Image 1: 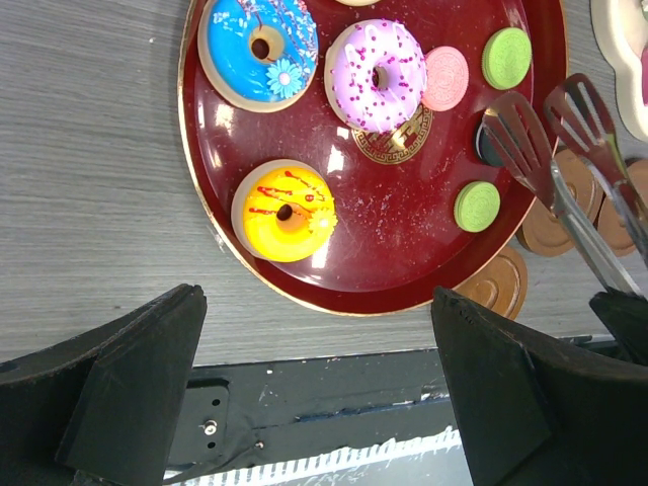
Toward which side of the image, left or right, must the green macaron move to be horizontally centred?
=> Left
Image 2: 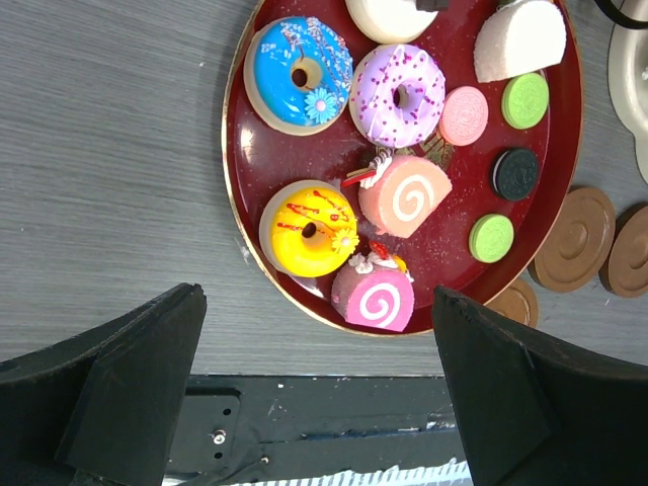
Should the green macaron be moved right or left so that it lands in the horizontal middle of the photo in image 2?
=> Left
